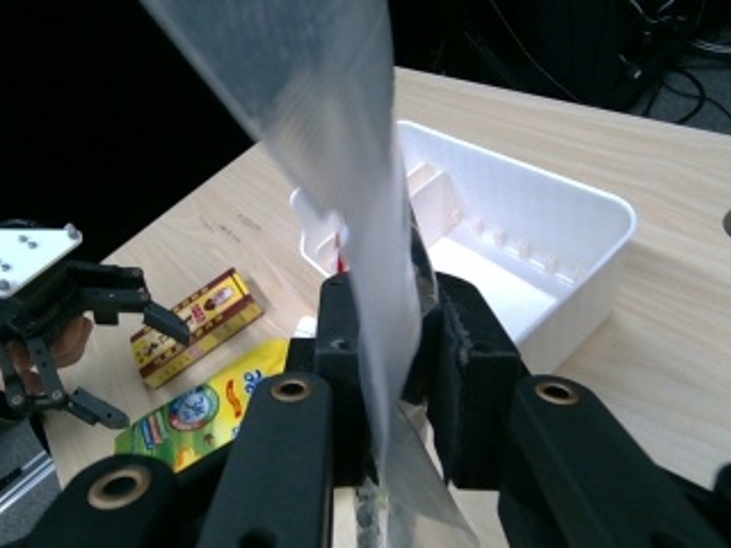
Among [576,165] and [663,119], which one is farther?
[663,119]

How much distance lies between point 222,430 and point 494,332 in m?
0.339

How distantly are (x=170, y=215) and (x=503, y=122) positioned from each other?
0.424m

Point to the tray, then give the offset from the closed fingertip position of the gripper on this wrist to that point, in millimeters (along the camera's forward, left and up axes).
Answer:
(547, 229), offset (251, -127, 41)

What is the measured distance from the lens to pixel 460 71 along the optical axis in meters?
1.601

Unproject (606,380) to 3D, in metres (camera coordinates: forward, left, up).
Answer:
(0.325, -0.155, -0.068)

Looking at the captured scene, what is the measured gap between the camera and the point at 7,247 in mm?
301

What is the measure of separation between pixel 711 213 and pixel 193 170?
1.087 meters

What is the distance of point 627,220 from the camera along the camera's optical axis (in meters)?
0.295

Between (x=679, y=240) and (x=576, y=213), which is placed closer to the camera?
(x=576, y=213)

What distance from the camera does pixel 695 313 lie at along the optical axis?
336mm

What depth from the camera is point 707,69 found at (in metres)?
1.524

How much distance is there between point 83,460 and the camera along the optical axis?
1.369 ft

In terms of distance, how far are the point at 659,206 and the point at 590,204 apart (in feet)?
0.416

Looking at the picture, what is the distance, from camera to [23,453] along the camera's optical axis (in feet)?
4.222

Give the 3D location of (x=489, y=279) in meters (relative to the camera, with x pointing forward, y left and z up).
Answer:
(0.401, -0.099, -0.005)

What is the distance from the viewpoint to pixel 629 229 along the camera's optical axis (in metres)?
0.291

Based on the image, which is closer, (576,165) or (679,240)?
(679,240)

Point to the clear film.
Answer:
[341,147]
